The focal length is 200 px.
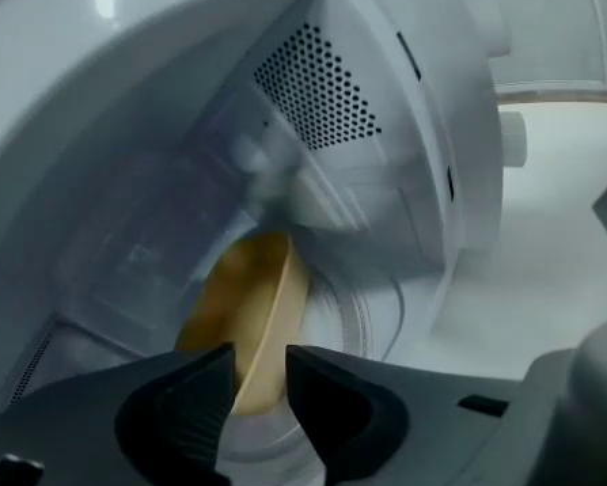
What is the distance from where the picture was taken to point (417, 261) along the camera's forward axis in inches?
5.69

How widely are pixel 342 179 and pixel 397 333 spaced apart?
12.1 cm

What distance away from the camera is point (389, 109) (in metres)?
0.081

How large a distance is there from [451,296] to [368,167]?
5.67 inches

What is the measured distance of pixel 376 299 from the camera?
6.44 inches

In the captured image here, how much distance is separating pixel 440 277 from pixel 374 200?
8.4cm

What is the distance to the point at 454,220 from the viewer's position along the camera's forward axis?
13.0 centimetres

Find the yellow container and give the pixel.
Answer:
(250, 295)

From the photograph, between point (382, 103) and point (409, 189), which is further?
point (409, 189)

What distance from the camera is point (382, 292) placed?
0.535 ft

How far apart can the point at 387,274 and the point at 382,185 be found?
0.260 ft

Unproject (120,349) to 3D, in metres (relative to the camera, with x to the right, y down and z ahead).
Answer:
(-0.241, 0.150, 0.191)

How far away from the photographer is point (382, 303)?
0.529ft

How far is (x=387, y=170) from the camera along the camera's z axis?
104 millimetres

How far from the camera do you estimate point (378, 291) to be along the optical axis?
0.164m

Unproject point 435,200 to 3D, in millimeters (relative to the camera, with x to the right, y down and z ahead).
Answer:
(74, -23, 107)
